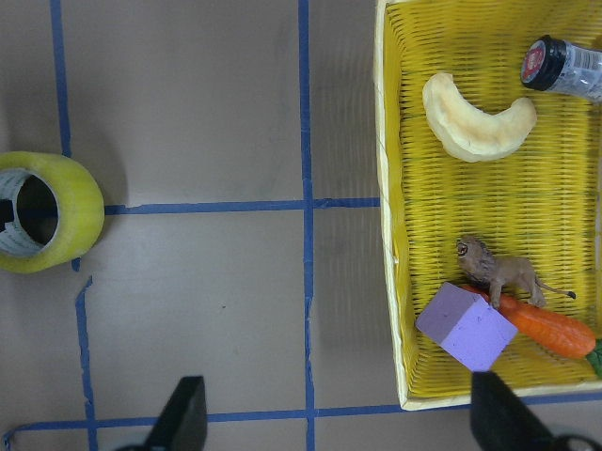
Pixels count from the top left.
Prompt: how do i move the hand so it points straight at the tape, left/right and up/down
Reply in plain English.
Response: 23.3 centimeters to the left and 7.5 centimeters up.

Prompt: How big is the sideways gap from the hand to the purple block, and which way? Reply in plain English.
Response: My estimate is 13.1 centimeters to the right.

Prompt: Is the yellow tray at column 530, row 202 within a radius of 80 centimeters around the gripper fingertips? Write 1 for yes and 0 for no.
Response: 1

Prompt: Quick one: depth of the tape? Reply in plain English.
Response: Its depth is about 37.7 centimeters.

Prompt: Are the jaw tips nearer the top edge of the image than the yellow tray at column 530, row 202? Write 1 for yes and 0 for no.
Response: 0.

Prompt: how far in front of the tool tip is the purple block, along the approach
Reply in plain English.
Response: The purple block is 24.4 centimeters ahead.

